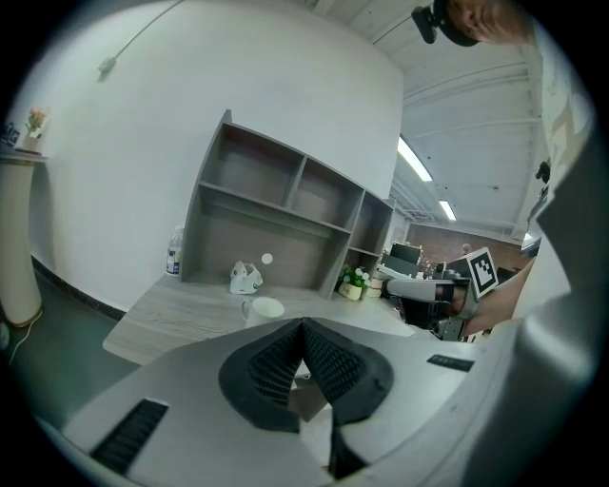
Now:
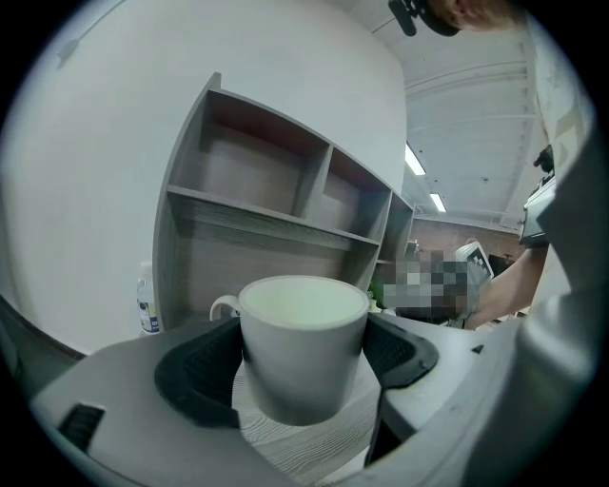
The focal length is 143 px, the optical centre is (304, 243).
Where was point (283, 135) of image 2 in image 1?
[274, 150]
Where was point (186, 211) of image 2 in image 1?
[209, 198]
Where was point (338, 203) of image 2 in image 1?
[320, 199]
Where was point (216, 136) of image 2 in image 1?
[230, 150]
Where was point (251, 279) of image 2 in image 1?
[248, 250]
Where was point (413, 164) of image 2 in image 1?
[419, 170]
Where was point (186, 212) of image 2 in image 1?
[209, 199]
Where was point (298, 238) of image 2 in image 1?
[285, 223]
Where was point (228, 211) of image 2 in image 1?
[236, 200]
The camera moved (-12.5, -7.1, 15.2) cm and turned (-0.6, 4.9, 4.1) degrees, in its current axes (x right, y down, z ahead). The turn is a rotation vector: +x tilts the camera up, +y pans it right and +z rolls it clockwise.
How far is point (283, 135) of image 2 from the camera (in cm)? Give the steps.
In image 1: (274, 150)
Lens distortion: too large to triangulate
Depth ≈ 31.7 cm
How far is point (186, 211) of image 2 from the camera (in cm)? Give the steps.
In image 1: (209, 198)
Lens distortion: too large to triangulate
Depth ≈ 29.5 cm
